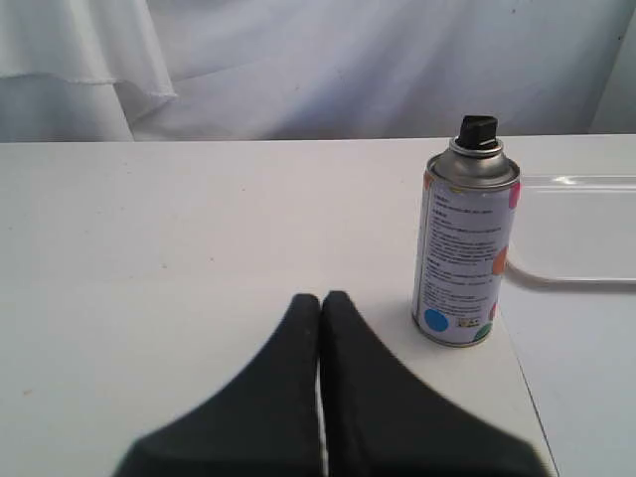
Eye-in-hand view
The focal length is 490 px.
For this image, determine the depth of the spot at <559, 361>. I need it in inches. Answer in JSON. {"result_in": 13.5}
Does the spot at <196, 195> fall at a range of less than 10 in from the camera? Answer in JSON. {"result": false}
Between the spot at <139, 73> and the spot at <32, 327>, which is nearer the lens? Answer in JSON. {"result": "spot at <32, 327>"}
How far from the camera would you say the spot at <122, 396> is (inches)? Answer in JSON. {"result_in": 13.0}
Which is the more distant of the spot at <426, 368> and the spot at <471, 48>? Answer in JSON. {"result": "spot at <471, 48>"}
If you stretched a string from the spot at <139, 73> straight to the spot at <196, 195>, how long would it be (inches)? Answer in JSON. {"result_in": 13.2}
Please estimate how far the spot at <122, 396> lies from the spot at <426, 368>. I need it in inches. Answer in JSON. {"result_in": 8.2}
